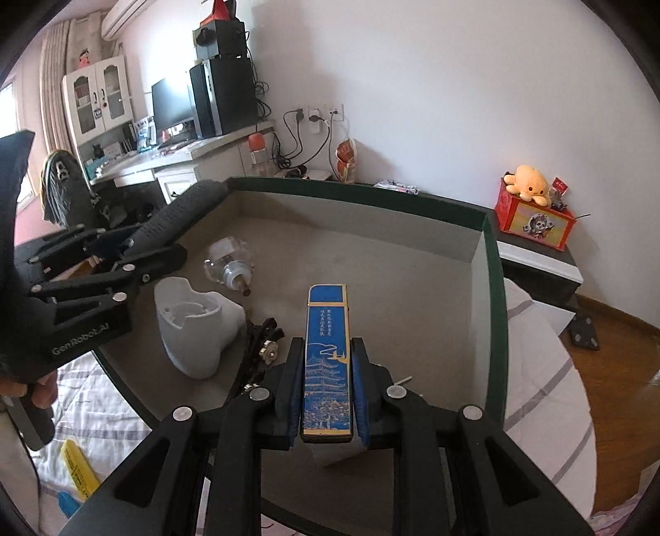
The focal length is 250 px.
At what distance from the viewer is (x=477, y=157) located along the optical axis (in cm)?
83.0

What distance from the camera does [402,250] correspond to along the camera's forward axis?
231 mm

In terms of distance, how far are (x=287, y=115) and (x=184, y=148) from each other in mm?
518

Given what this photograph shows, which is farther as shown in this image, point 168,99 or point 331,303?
point 168,99

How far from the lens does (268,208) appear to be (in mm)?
270

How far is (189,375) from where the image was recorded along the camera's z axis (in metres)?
0.137

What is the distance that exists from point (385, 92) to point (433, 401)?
110.8 cm

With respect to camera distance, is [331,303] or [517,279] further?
[517,279]

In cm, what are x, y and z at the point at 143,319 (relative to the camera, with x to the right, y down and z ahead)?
(-15.8, 3.2, 17.9)

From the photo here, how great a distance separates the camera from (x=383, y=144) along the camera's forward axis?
3.209 feet

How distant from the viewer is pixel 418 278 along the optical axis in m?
0.204

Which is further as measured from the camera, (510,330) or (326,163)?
(326,163)

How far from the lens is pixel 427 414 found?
6.4 centimetres

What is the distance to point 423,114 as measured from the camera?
0.813 m

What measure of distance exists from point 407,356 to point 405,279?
0.072 meters

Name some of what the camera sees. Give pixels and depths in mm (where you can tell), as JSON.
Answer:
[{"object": "large shallow box", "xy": [493, 297], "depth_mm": 127}, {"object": "yellow plush octopus", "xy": [530, 184], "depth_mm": 636}, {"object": "clear glass bottle", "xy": [229, 264]}, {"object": "red bin", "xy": [532, 225], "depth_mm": 708}, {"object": "white moulded plastic holder", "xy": [194, 326], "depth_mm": 120}]

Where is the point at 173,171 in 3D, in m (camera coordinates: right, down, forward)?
(-0.606, -0.445, 0.814)

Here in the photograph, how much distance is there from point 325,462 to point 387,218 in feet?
0.654
